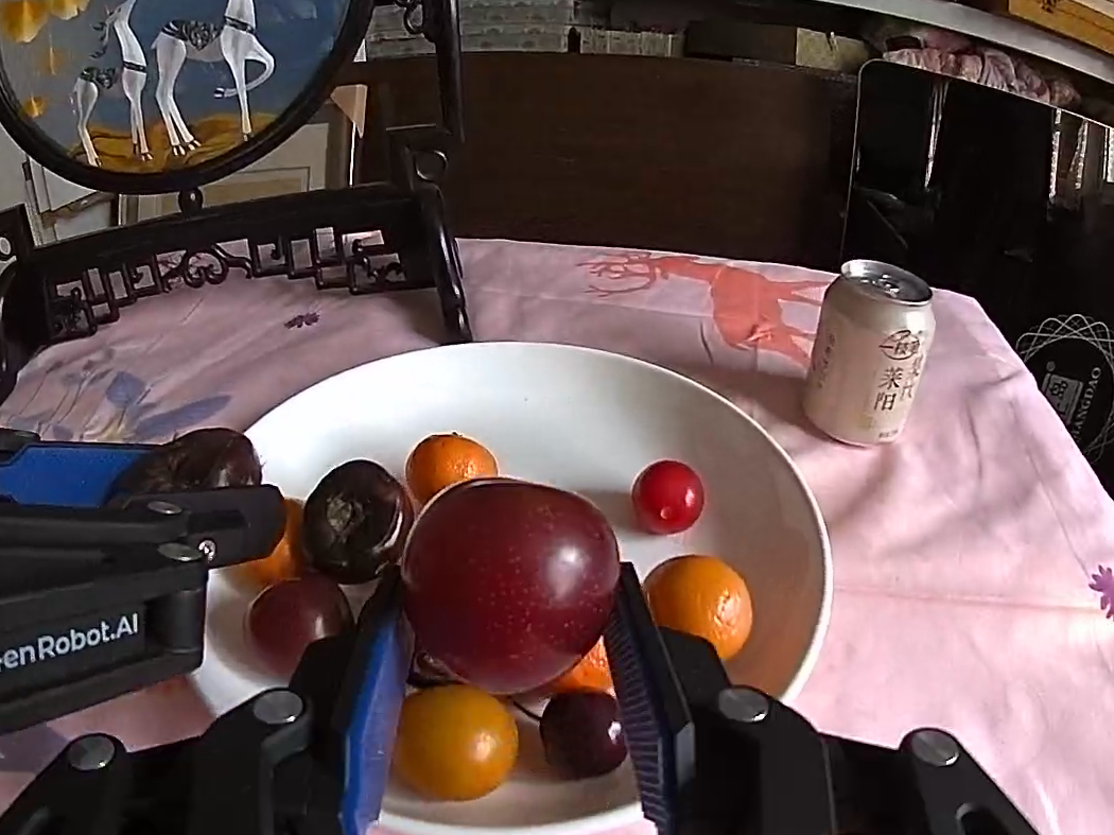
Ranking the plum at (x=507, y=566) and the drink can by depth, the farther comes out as the drink can.
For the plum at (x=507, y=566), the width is 3.5 centimeters.
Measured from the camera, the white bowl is 33.4 centimeters away.
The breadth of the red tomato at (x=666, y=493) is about 3.0 centimeters.
